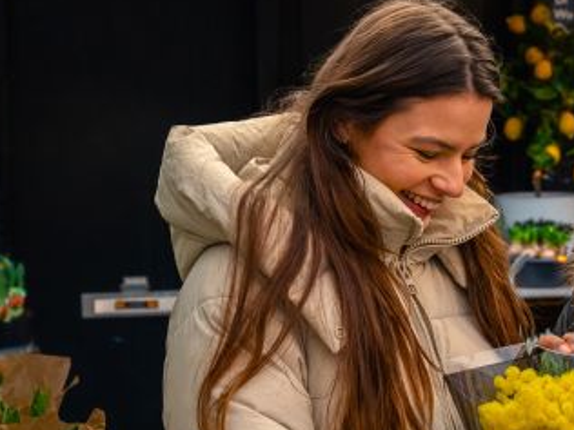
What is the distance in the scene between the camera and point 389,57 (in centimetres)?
256

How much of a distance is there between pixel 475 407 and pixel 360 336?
24cm

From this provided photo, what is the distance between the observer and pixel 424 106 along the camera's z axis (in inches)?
100

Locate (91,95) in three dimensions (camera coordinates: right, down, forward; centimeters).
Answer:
(-89, -55, 815)

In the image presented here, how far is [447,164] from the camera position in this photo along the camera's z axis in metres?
2.58

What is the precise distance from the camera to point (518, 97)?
27.0ft

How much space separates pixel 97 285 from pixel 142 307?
570 millimetres

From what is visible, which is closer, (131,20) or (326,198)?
(326,198)

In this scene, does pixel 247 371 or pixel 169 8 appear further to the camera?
pixel 169 8

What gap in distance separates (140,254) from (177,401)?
18.9 ft

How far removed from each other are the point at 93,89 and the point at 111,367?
1.35 m

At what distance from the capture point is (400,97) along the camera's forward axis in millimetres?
2556

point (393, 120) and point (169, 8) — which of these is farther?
point (169, 8)

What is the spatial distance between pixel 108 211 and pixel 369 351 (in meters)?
5.80

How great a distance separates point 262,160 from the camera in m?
2.73

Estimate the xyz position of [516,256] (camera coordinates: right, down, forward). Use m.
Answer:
(0.95, 0.17, 7.09)

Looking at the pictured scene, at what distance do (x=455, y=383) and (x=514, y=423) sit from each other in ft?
0.72

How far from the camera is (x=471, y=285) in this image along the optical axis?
108 inches

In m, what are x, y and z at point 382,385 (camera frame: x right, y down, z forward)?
(0.13, 0.24, 2.42)

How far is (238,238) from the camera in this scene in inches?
98.7

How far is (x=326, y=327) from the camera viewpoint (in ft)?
7.96
